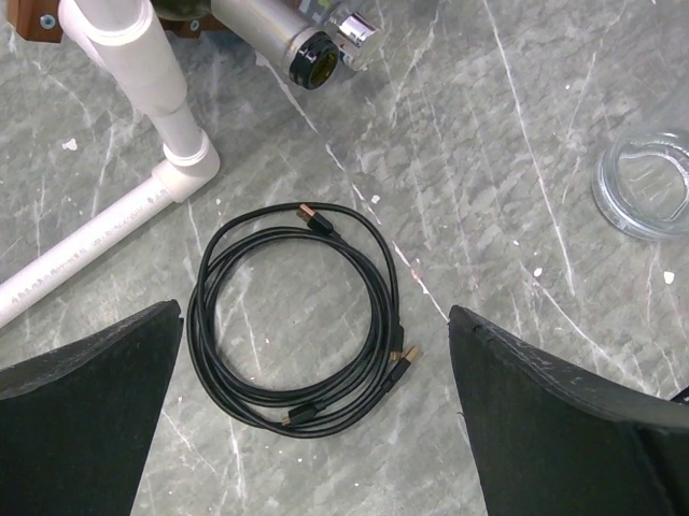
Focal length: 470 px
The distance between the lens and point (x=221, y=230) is 36 cm.
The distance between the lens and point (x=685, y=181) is 40 cm.
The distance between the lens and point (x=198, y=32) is 32 cm.
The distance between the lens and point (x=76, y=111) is 39 cm.
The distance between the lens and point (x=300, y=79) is 23 cm.
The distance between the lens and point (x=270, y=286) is 36 cm.
